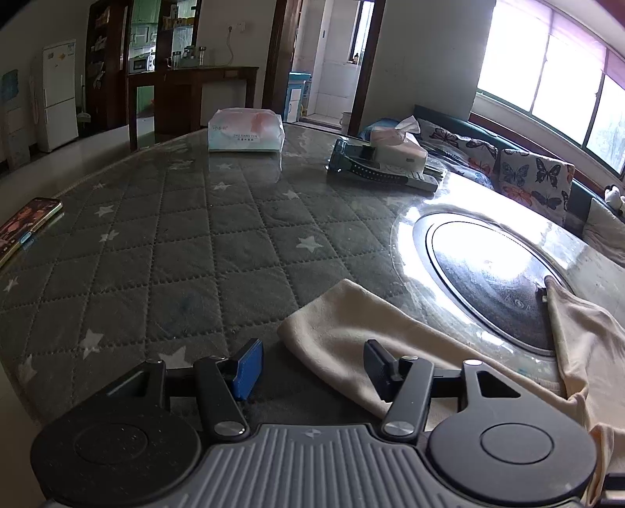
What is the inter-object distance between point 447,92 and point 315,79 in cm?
264.6

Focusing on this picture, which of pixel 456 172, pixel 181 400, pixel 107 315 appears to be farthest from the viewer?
pixel 456 172

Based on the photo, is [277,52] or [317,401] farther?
[277,52]

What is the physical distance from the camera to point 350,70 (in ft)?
10.678

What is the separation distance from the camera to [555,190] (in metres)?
1.397

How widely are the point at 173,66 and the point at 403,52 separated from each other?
1.889 metres

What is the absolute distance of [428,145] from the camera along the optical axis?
1590 millimetres

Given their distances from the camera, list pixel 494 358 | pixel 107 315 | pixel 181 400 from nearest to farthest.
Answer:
pixel 181 400 < pixel 107 315 < pixel 494 358

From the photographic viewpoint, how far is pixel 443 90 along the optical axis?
1573 millimetres

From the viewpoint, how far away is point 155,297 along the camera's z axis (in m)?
0.191

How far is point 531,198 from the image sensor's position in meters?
1.478

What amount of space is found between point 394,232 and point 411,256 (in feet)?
0.140

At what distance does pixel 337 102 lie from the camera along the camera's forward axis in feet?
12.054

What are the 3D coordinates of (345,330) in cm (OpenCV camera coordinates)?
(2.1, 3.6, 18.6)

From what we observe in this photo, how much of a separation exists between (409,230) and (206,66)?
95.04 inches

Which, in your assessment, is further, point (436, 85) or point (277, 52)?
point (277, 52)

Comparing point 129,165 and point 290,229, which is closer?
point 290,229

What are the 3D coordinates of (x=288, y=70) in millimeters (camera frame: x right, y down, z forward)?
(-210, -1740, 2006)

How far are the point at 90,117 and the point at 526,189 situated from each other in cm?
488.6

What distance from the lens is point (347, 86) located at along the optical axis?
3.410m

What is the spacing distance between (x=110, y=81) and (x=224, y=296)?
157.44 inches

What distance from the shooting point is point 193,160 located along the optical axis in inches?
15.51

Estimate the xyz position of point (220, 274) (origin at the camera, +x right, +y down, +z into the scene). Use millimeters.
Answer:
(-73, -1, 221)
